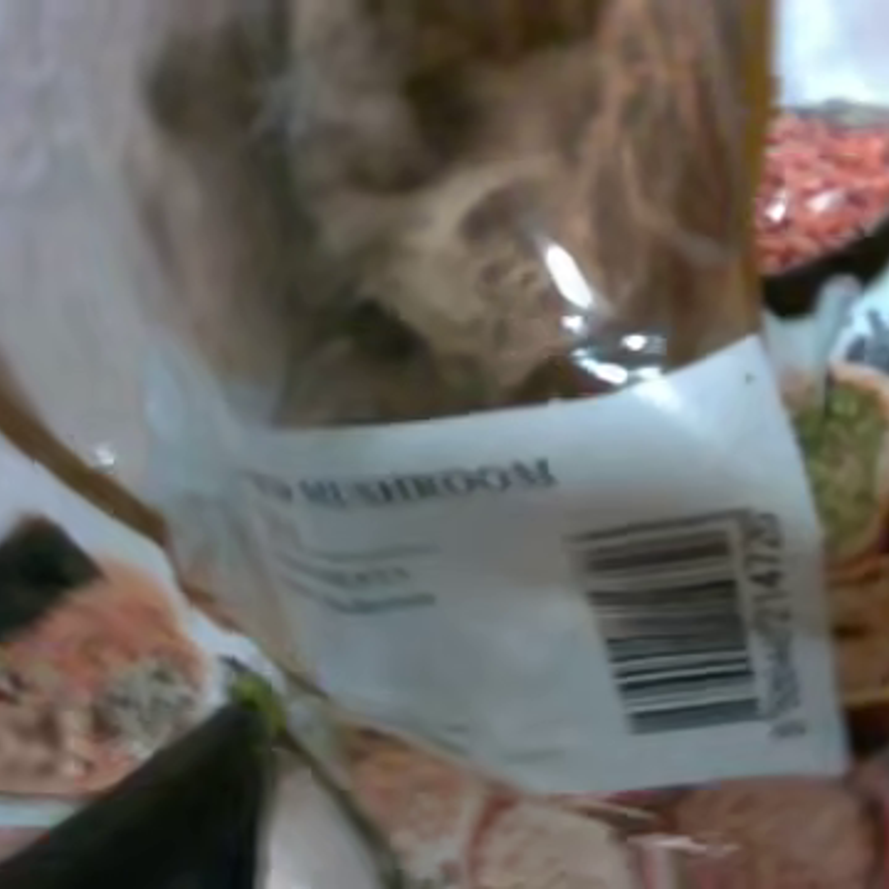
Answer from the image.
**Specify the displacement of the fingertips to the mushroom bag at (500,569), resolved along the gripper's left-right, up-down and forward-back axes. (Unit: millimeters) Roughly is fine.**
left 3 mm, then up 38 mm, then back 22 mm

